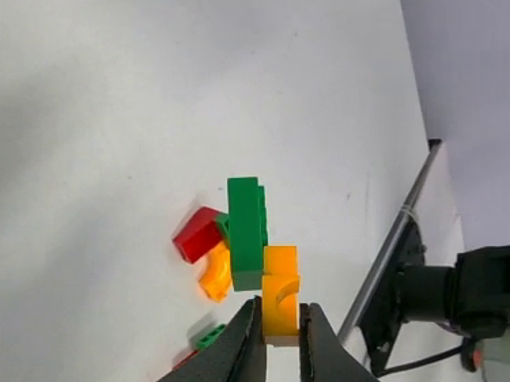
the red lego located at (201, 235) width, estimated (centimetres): 2.8
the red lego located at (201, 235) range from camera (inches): 12.1
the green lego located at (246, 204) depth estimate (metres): 0.160
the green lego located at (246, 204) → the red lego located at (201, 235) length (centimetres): 15.2
